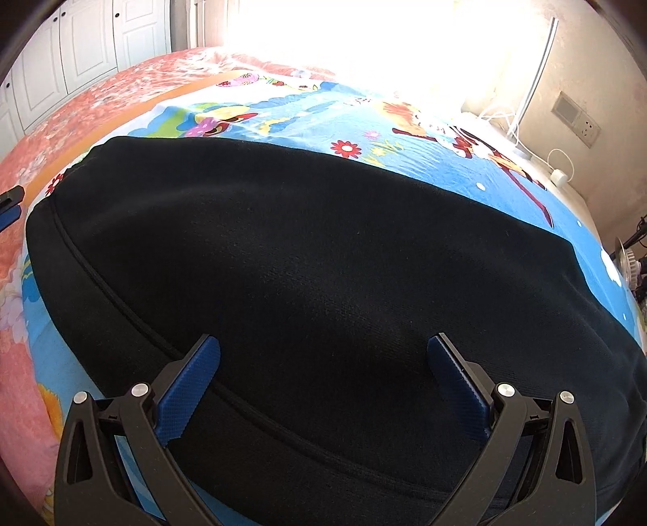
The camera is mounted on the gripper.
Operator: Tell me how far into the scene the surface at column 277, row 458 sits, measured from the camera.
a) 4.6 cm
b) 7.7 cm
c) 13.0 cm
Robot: b
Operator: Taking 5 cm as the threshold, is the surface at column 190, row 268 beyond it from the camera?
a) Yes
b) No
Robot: a
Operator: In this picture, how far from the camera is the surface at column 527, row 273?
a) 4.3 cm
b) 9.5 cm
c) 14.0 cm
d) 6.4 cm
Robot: c
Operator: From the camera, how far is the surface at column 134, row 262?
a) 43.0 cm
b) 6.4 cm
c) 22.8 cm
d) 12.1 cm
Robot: d
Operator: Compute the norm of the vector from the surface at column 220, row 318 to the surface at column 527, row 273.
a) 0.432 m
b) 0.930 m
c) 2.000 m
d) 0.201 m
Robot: d
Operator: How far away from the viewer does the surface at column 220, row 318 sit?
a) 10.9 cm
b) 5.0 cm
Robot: a
